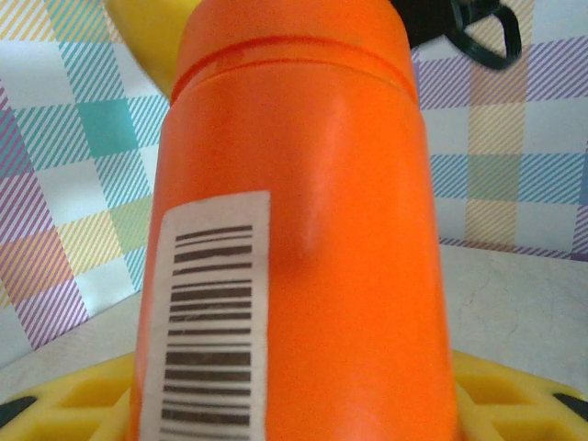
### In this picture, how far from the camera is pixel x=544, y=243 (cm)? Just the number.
65.1

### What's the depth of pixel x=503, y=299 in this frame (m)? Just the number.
0.505

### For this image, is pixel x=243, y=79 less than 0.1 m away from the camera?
Yes

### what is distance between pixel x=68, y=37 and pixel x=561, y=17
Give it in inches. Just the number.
29.5

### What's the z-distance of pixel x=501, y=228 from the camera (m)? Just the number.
0.685

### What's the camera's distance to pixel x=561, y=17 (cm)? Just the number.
54.0

